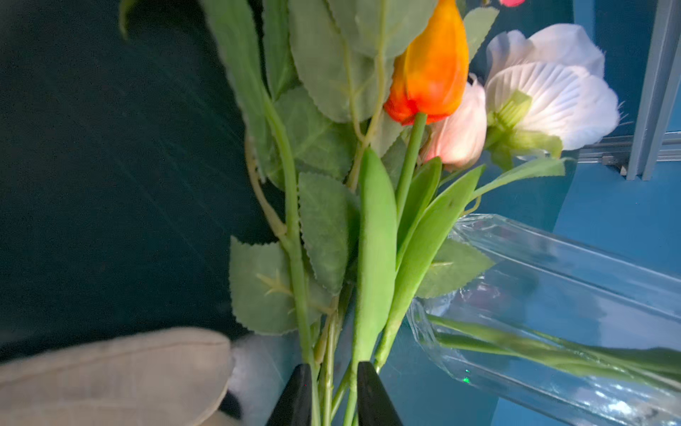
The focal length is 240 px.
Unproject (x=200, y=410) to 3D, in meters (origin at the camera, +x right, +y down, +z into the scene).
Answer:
(-0.051, 0.064, 0.089)

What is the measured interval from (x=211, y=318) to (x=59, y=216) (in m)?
0.053

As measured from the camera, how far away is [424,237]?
0.102m

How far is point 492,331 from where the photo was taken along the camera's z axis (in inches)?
5.01

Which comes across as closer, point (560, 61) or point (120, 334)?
point (120, 334)

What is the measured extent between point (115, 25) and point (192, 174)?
3.9 cm

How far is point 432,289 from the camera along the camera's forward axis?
0.120m

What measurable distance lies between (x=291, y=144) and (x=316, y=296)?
0.053m

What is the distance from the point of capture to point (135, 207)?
7.2 centimetres

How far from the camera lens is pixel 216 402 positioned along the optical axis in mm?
93

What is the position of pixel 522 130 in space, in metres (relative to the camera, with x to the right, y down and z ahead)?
(0.106, -0.052, 0.136)

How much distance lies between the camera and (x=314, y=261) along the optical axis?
85 millimetres

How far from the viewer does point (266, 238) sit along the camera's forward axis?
0.100m

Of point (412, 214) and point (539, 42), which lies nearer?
point (412, 214)

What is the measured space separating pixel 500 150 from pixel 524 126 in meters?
0.016

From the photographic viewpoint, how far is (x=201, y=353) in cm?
8.7

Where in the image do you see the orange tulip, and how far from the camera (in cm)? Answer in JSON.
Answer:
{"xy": [431, 73], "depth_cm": 8.2}
